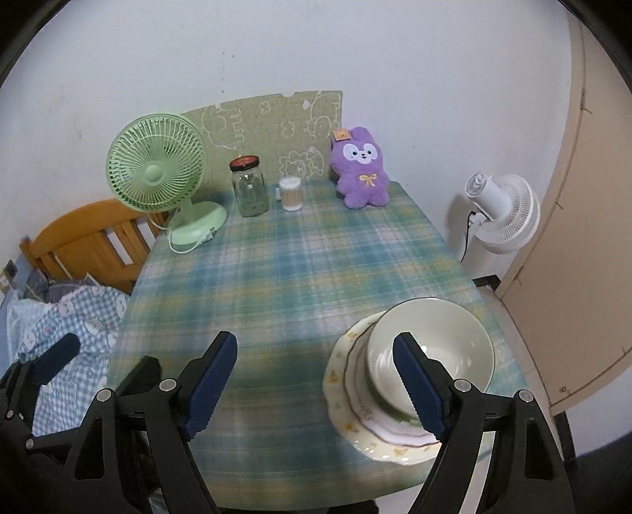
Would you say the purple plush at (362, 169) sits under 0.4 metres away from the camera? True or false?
false
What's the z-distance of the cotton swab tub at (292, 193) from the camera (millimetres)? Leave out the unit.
558
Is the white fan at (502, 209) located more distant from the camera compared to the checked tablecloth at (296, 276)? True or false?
true
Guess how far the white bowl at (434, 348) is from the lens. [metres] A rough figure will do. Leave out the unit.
0.23
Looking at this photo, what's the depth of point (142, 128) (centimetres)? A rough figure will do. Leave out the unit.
30
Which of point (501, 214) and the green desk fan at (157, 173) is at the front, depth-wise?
green desk fan at (157, 173)
